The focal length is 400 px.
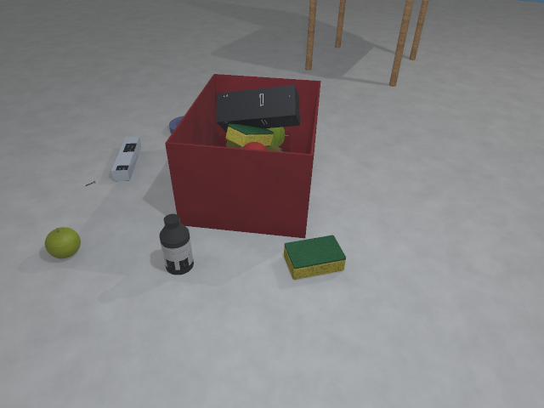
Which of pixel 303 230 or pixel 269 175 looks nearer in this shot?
pixel 269 175

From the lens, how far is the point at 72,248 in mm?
838

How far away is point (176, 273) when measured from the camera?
2.707 feet

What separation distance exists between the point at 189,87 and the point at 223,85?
21.03 inches

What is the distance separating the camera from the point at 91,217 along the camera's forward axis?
38.19 inches

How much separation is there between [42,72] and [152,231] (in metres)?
1.229

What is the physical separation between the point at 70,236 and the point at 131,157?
1.136 ft

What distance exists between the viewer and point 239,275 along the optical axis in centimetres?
83.0

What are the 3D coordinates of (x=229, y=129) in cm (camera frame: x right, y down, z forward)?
(-10.1, -17.6, 95.1)

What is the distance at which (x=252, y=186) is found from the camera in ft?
2.800

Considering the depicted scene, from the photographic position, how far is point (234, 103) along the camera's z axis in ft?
3.133

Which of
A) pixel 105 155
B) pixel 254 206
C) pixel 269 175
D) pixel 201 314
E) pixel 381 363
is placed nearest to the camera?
pixel 381 363

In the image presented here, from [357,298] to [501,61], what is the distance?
1.719 meters

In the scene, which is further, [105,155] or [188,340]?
[105,155]

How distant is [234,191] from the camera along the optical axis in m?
0.868

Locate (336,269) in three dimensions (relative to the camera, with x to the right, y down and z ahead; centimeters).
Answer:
(13.3, 13.7, 83.6)

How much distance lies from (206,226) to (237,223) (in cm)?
7.6

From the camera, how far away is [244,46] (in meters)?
2.060

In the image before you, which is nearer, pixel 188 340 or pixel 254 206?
pixel 188 340

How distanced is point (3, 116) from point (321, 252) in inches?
48.50

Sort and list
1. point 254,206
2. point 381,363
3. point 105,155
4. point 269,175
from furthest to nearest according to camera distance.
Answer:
point 105,155
point 254,206
point 269,175
point 381,363

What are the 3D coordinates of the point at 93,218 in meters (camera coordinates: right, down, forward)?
(-0.429, 0.036, 0.965)

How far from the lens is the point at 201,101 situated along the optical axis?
1018mm
